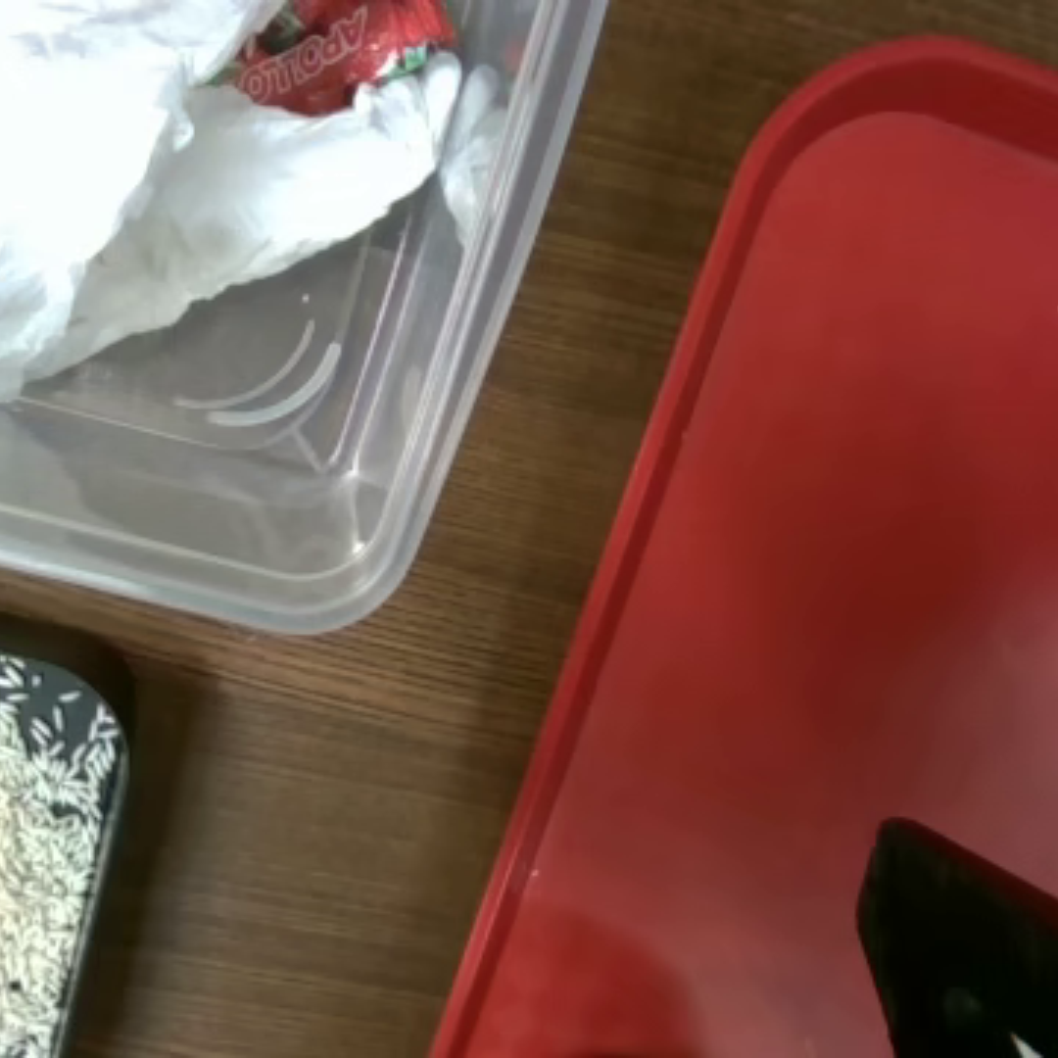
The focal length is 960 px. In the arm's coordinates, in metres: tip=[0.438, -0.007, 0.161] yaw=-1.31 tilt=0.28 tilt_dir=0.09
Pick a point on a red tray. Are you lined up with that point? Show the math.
Red tray: at (965, 615)
Where the gripper would land: (375, 548)
Gap right in the picture ≈ 0.170 m
Gap up in the picture ≈ -0.019 m
Picture right, in the arm's axes = (cos(yaw), sin(yaw)) = (cos(-1.31), sin(-1.31)) = (0.258, -0.966)
Picture up, in the arm's axes = (-sin(yaw), cos(yaw)) = (0.966, 0.258)
Move = gap right · picture right + gap up · picture up = 0.170 · (0.258, -0.966) + (-0.019) · (0.966, 0.258) = (0.026, -0.169) m
Target = tip + move = (0.438, -0.007) + (0.026, -0.169) = (0.464, -0.176) m
Distance to move = √(0.026² + (-0.169)²) = 0.171 m
Lined up (within 0.02 m)? 0.171 ≥ 0.02, so no
